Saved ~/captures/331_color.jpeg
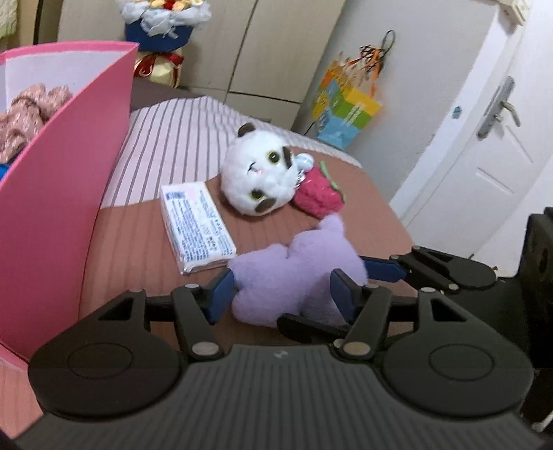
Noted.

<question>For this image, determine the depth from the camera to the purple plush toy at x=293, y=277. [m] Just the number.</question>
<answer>0.152</answer>
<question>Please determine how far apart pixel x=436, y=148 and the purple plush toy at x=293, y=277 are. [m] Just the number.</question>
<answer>0.593</answer>
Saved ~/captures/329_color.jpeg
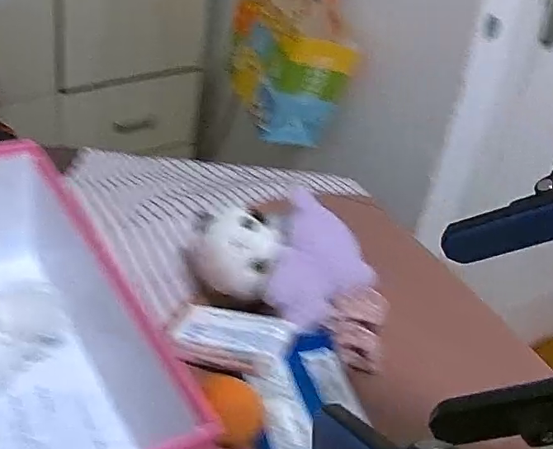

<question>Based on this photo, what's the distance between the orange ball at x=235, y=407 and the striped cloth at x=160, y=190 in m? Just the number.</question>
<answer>0.314</answer>
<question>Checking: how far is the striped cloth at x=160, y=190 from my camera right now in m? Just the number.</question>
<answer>0.617</answer>
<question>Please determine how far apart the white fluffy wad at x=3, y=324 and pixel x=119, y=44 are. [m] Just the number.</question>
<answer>0.933</answer>
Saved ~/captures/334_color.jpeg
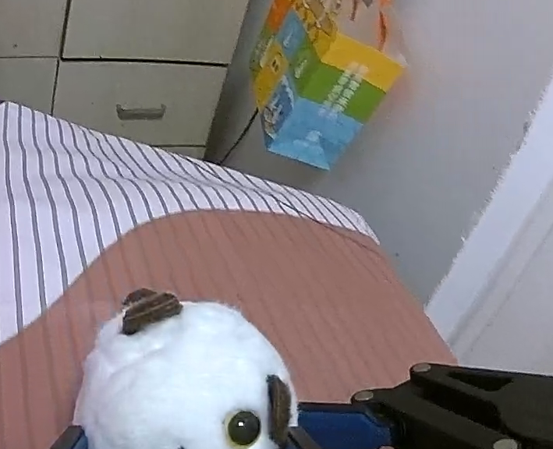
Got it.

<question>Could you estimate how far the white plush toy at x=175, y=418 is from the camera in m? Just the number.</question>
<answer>0.131</answer>
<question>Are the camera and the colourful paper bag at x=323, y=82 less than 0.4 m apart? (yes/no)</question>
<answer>no</answer>
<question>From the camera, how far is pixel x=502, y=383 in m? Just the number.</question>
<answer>0.184</answer>
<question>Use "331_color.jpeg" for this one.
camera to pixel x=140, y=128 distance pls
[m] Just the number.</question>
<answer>0.269</answer>
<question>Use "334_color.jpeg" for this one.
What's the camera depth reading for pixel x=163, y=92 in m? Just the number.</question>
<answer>1.092</answer>
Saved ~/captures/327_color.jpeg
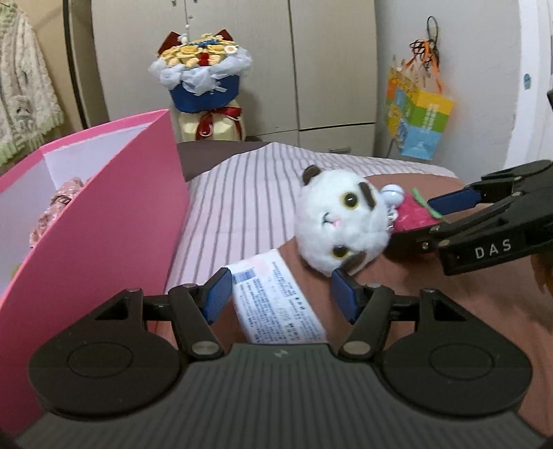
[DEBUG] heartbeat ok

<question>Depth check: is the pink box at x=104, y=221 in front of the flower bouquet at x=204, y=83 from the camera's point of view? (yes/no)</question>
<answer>yes</answer>
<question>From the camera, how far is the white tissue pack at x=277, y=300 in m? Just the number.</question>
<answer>0.147</answer>
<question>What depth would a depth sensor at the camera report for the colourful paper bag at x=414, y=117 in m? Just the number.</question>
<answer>0.555</answer>
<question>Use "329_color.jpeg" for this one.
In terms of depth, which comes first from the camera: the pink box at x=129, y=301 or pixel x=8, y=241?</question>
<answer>pink box at x=129, y=301</answer>
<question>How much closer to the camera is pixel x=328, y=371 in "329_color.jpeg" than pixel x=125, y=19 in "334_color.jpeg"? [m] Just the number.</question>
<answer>0.541</answer>
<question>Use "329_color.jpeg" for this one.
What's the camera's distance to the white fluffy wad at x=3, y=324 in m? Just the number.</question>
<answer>0.348</answer>
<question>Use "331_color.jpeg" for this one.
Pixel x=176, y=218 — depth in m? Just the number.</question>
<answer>0.175</answer>
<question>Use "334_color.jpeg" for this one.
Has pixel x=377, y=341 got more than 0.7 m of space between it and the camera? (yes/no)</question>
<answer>no</answer>
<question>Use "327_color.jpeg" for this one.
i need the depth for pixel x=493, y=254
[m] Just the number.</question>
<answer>0.095</answer>
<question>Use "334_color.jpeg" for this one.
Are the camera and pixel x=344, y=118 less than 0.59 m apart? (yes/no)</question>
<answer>no</answer>
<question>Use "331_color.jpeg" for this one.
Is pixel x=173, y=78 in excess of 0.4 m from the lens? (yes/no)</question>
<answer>yes</answer>
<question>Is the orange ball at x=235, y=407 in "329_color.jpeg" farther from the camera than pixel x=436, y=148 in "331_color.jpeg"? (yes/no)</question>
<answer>no</answer>
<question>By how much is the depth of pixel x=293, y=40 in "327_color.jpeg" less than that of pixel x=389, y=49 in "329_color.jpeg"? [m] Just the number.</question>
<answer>0.178</answer>
